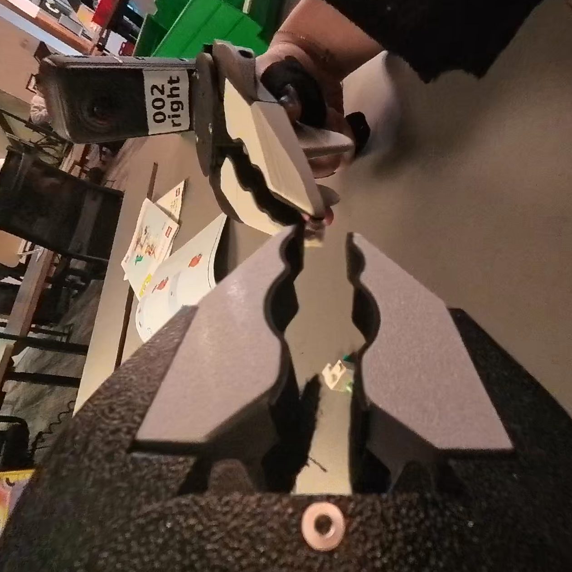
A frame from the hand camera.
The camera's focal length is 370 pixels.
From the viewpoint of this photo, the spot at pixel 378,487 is 19 centimeters away.
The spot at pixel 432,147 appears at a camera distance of 22 centimeters.
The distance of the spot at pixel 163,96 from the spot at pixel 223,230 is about 19 centimeters.
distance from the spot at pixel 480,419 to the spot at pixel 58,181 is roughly 246 centimeters
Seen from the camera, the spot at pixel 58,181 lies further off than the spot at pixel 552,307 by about 195 centimeters.
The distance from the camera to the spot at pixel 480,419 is 7 centimeters.
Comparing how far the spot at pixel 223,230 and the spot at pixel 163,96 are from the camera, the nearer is the spot at pixel 163,96.
